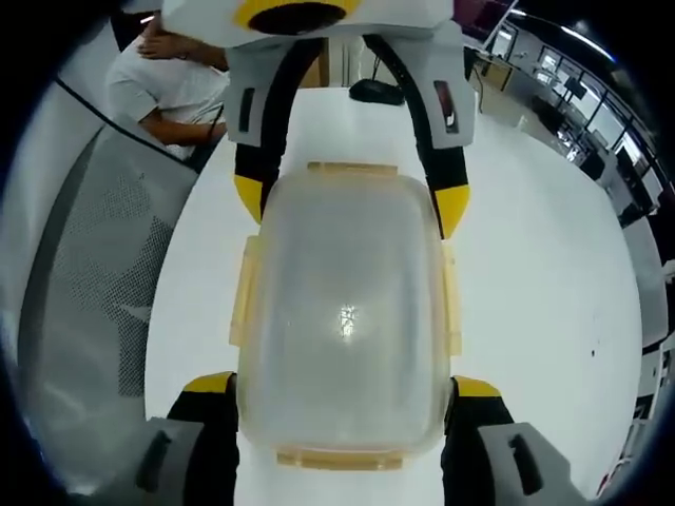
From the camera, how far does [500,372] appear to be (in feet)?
0.51

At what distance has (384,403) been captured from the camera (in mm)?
110

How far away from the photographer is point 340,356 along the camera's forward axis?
119 millimetres

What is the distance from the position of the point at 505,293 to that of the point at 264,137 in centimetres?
25.2

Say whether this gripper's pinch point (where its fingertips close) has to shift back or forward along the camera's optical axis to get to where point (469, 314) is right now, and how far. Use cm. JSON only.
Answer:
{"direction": "forward", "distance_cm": 5.1}

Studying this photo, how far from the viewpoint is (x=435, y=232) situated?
5.16 inches

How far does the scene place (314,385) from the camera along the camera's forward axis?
0.11m

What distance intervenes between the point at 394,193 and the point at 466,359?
0.15 m

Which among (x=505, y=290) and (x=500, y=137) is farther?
(x=500, y=137)

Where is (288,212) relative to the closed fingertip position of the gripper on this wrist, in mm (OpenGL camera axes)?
(-43, 91, -6)

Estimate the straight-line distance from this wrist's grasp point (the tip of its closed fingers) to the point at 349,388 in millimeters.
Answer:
19

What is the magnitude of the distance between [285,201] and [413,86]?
101mm

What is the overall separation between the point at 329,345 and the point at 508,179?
1.142 feet

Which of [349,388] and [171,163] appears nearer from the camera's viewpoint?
[349,388]

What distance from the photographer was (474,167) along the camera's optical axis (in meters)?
0.25

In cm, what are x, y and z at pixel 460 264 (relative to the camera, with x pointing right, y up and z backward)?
(12.0, 0.5, -19.7)

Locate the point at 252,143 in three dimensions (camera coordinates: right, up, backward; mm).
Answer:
(-49, 71, -105)

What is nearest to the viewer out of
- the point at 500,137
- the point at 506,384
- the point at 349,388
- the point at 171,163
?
the point at 349,388

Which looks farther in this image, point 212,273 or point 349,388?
point 212,273

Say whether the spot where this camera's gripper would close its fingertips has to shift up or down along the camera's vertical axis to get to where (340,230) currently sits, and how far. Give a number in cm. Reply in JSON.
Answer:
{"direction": "up", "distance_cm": 8.0}

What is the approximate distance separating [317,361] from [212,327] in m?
0.12

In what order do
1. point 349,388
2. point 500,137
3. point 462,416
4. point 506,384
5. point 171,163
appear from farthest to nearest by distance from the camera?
point 500,137 > point 171,163 > point 506,384 > point 349,388 > point 462,416

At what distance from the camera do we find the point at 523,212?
22.5 centimetres

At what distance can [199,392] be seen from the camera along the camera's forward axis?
0.231 ft

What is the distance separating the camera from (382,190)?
0.468 feet

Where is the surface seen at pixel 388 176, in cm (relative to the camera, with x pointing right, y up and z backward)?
(3.5, 6.6, -14.6)

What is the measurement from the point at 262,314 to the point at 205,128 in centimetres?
66.4
